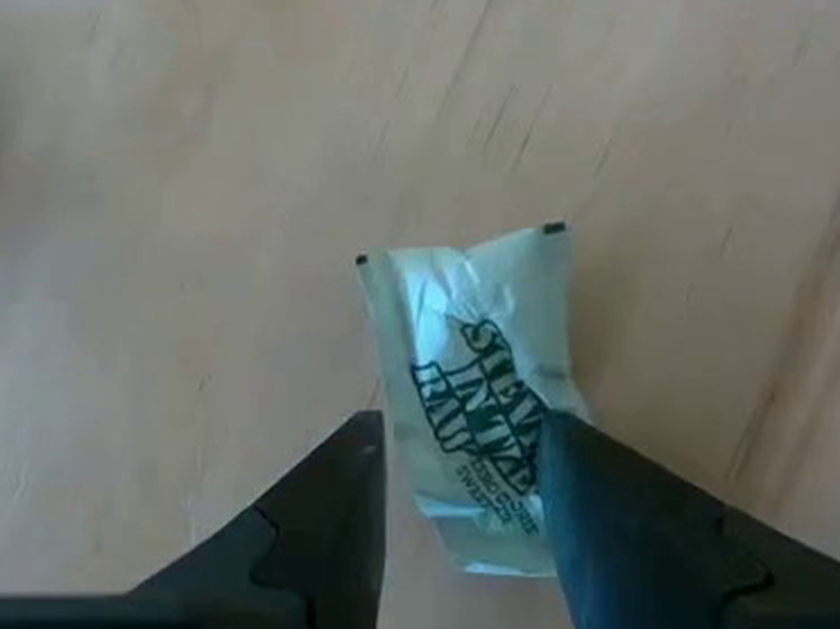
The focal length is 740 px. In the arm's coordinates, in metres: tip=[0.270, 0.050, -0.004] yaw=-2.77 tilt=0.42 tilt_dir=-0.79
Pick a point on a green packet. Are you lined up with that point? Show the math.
Green packet: pixel (467, 306)
Spot straight below the gripper: (468, 444)
Gap right in the picture ≈ 0.000 m
Gap up in the picture ≈ 0.020 m
Picture right, in the arm's axes = (cos(yaw), sin(yaw)) = (cos(-2.77), sin(-2.77)) = (-0.932, -0.363)
Picture up, in the arm's axes = (-sin(yaw), cos(yaw)) = (0.363, -0.932)
Move = gap right × picture right + gap up × picture up = 0.000 × (-0.932, -0.363) + 0.020 × (0.363, -0.932) = (0.007, -0.019) m
Target = tip + move = (0.270, 0.050) + (0.007, -0.019) = (0.277, 0.031) m
Distance to move = √(0.007² + (-0.019)²) = 0.02025 m
Lined up (within 0.02 m)? 0.02025 ≥ 0.02, so no
